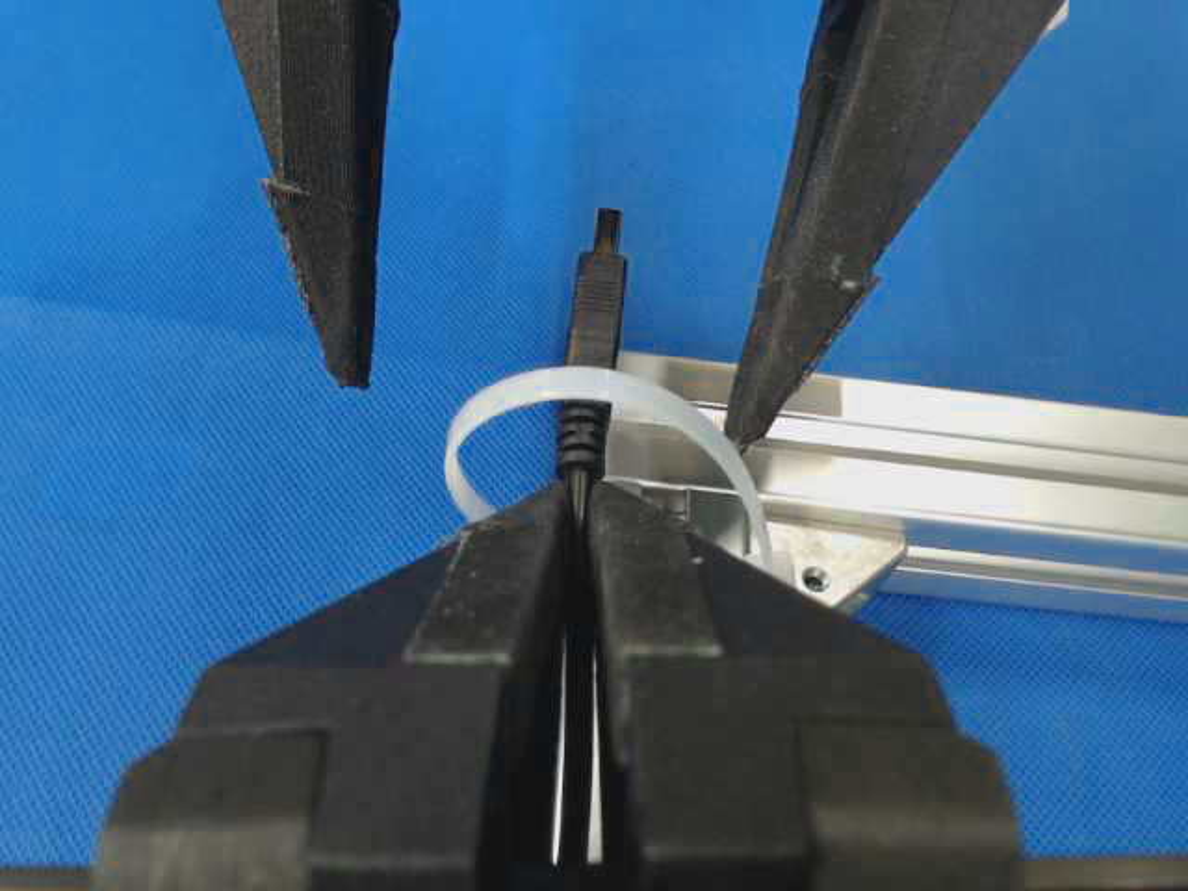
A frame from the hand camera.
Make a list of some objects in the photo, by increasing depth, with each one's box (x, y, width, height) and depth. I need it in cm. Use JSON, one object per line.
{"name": "white plastic zip tie", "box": [444, 366, 328, 206], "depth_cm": 14.8}
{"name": "black cable connector", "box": [557, 208, 70, 319], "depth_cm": 15.5}
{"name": "metal bracket", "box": [607, 353, 581, 267], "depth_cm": 21.1}

